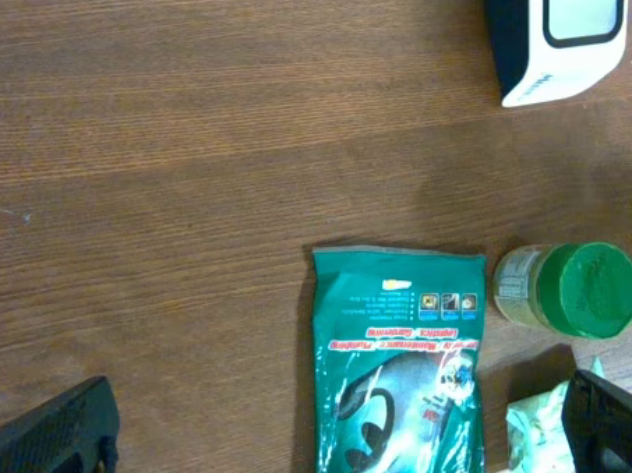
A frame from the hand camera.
The distance from the fingertips to the packet at column 399, row 296 is 9.8 inches.
The off-center distance of the green-lidded jar from the gripper centerline is 5.9 inches right.
The green-lidded jar is at a depth of 11.8 inches.
